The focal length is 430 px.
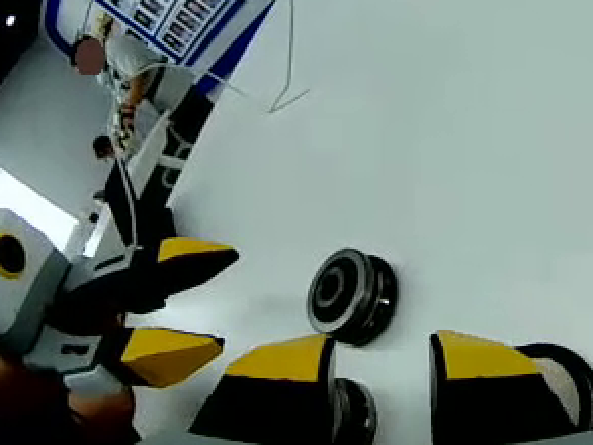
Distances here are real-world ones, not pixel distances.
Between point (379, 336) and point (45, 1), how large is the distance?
4.620m

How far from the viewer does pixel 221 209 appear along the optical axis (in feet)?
1.491

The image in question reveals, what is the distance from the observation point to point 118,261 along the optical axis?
9.78 inches

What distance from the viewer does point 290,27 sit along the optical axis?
0.639 m

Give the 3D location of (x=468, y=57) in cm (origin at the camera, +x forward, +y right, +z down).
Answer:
(21.3, 9.6, -9.1)

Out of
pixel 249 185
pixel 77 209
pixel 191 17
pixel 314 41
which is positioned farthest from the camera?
pixel 77 209

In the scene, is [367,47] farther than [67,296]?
Yes

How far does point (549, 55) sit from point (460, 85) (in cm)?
5.6

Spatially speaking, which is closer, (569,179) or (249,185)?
(569,179)

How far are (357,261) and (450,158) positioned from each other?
67 millimetres

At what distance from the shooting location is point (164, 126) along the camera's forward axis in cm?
223.4

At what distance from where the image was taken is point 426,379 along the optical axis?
149 millimetres

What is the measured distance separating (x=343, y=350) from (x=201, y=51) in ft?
11.733

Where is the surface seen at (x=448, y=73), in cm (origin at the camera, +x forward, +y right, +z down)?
(22.4, 8.7, -8.5)

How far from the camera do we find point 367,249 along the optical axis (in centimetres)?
21.6

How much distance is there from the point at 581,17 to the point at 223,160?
0.463 m

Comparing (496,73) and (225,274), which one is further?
(225,274)

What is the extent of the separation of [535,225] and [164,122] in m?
2.326

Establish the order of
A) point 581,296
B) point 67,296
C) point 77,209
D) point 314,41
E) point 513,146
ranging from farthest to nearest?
1. point 77,209
2. point 314,41
3. point 67,296
4. point 513,146
5. point 581,296

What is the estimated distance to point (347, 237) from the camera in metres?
0.236

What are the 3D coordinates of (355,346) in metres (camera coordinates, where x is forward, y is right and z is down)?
(0.191, 0.025, 0.058)

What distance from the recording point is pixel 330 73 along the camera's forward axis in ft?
1.256

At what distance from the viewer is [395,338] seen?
0.172 m
